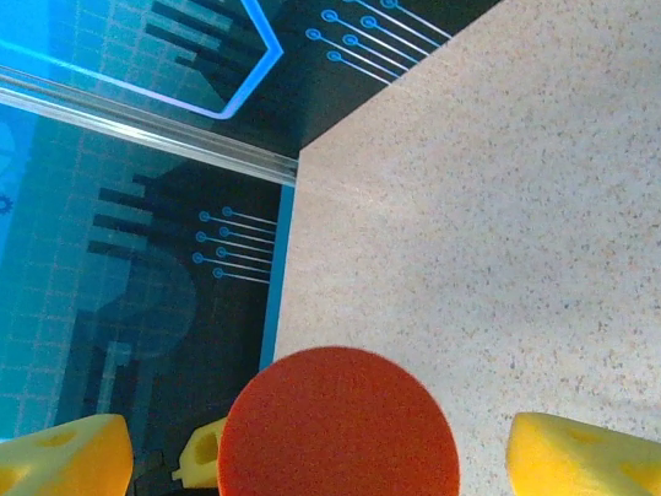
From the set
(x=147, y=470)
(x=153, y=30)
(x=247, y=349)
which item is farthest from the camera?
(x=247, y=349)

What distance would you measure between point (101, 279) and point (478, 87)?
59.3 centimetres

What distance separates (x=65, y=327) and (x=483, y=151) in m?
0.618

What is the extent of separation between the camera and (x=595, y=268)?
0.335 m

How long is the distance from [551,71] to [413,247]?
0.204 m

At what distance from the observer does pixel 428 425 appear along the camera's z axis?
0.084 meters

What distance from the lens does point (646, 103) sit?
32.9 cm

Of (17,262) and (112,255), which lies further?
(112,255)

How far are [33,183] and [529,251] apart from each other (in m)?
0.687

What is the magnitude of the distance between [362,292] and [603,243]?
293mm

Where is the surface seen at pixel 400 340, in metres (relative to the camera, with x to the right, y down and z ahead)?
(0.072, 0.096, 0.500)

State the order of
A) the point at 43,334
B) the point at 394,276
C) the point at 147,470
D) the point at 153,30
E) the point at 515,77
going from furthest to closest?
the point at 43,334 > the point at 153,30 > the point at 394,276 > the point at 515,77 > the point at 147,470

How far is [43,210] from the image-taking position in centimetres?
70.1

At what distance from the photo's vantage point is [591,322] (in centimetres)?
32.8

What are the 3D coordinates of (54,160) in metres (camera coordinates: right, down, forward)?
(-0.425, -0.135, 0.720)

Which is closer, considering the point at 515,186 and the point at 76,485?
the point at 76,485

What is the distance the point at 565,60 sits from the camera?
1.295 ft

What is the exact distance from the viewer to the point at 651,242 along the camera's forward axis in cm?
30.7

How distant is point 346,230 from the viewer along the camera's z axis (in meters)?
0.649

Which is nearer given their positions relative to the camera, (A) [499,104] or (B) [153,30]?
(A) [499,104]

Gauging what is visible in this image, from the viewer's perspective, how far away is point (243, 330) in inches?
32.49

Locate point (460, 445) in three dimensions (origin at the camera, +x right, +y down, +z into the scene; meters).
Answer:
(0.109, 0.165, 0.401)

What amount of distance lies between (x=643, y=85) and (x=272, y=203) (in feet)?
2.134
